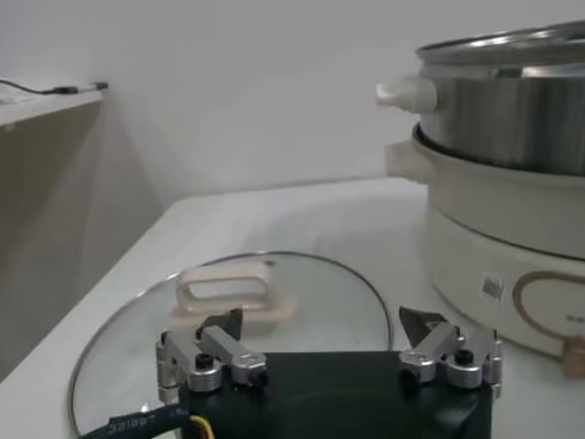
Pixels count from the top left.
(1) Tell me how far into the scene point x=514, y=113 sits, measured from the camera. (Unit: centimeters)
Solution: roughly 23.2 cm
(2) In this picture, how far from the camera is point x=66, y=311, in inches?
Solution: roughly 34.8 in
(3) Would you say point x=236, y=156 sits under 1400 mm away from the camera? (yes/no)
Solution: yes
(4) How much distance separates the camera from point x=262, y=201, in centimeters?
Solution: roughly 66.7 cm
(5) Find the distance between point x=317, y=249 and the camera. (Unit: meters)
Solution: roughly 0.487 m
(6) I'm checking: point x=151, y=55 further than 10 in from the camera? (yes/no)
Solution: yes
